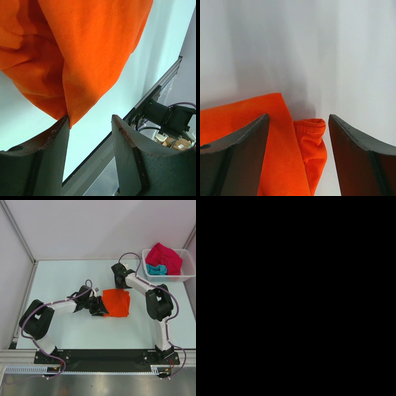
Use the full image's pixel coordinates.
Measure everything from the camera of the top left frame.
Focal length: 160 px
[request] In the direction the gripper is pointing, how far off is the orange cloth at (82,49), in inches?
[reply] 0.5 inches along the approach axis.
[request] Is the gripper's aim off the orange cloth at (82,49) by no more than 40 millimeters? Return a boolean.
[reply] false
